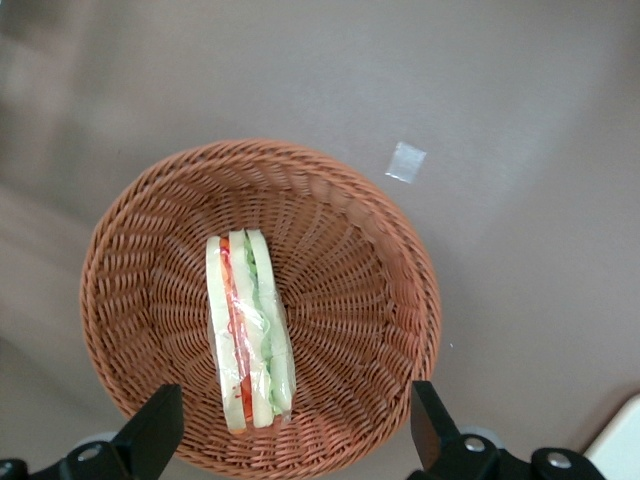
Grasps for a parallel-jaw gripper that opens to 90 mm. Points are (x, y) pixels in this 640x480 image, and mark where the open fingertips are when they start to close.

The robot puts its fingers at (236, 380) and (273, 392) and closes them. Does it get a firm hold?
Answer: No

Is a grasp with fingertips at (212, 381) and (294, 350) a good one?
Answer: Yes

